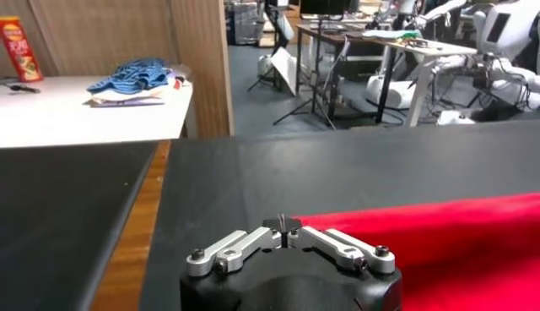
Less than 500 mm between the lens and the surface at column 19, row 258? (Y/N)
Y

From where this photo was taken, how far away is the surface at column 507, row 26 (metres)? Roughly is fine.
1.63 m

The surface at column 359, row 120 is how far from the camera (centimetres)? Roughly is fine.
265 cm

